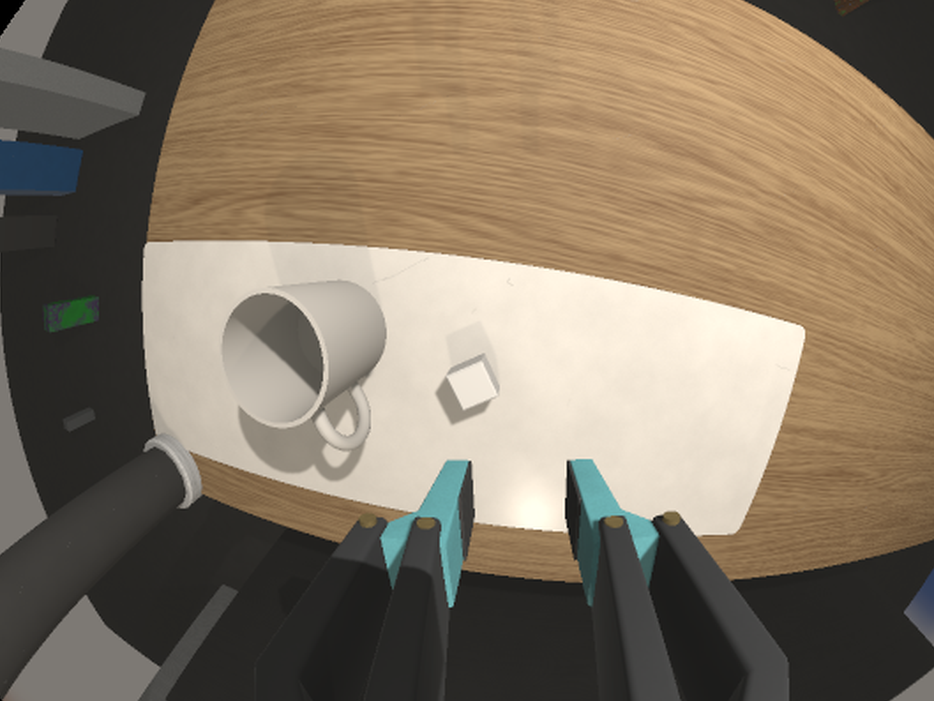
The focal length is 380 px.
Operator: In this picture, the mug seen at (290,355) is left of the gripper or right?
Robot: I'd say left.
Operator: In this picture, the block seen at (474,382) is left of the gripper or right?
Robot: I'd say left.
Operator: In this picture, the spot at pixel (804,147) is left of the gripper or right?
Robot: I'd say right.
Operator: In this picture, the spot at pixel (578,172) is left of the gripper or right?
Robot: I'd say right.
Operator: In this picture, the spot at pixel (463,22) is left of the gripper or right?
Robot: I'd say left.
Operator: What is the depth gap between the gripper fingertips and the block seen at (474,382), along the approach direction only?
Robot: Around 13.6 centimetres to go.
